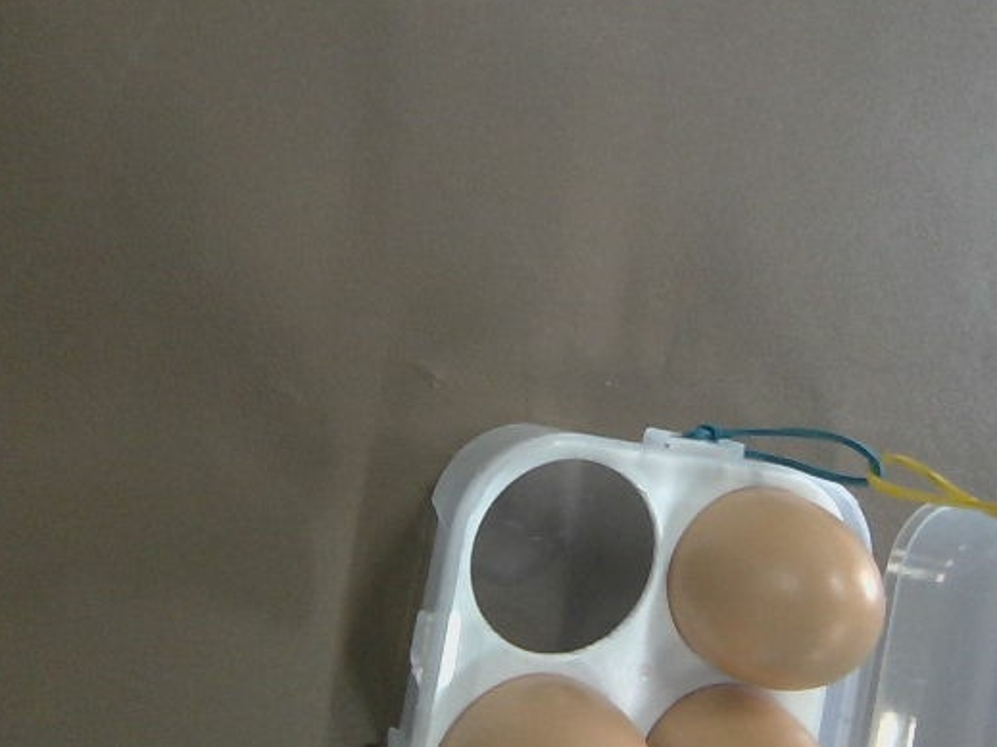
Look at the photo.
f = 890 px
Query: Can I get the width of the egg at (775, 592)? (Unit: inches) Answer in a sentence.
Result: To grasp the egg at (775, 592), the gripper must open about 1.8 in.
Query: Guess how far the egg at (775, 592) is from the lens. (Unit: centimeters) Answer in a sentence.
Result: Seen from the camera, the egg at (775, 592) lies at a depth of 18.9 cm.
